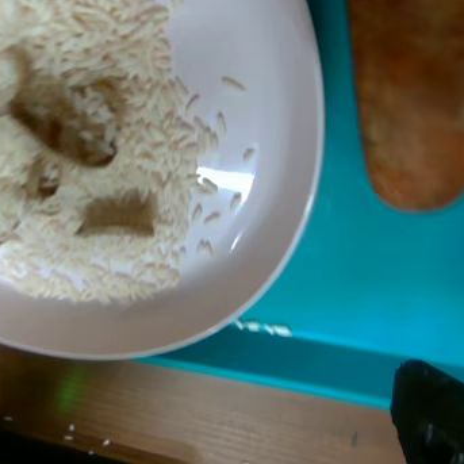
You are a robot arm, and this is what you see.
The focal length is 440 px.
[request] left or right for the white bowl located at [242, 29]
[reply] Relative to the gripper, the white bowl located at [242, 29] is on the right.
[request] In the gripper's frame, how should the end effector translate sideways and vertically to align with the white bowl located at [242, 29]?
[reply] To line the gripper up with the white bowl located at [242, 29] in its own frame, it should move 15 millimetres to the right and 67 millimetres up.
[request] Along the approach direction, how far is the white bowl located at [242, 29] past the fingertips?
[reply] The fingertips would draw level with the white bowl located at [242, 29] after a forward move of 49 millimetres.
